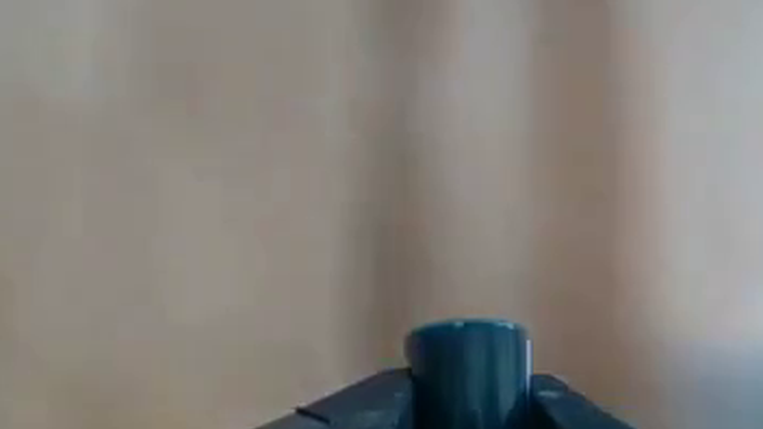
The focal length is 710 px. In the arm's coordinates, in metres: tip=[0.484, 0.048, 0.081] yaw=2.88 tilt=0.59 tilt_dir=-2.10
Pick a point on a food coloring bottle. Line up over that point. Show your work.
Food coloring bottle: at (464, 378)
Where the gripper would land: (474, 400)
Gap right in the image ≈ -0.006 m
Gap up in the image ≈ 0.003 m
Image right, in the arm's axes = (cos(yaw), sin(yaw)) = (cos(2.88), sin(2.88)) = (-0.966, 0.259)
Image up, in the arm's axes = (-sin(yaw), cos(yaw)) = (-0.259, -0.966)
Move = gap right * image right + gap up * image up = -0.006 * (-0.966, 0.259) + 0.003 * (-0.259, -0.966) = (0.005, -0.004) m
Goal = tip + move = (0.484, 0.048) + (0.005, -0.004) = (0.489, 0.044) m
Distance to move = sqrt(0.005^2 + (-0.004)^2) = 0.006 m
Lined up before the move (within 0.02 m)? 0.006 < 0.02, so yes
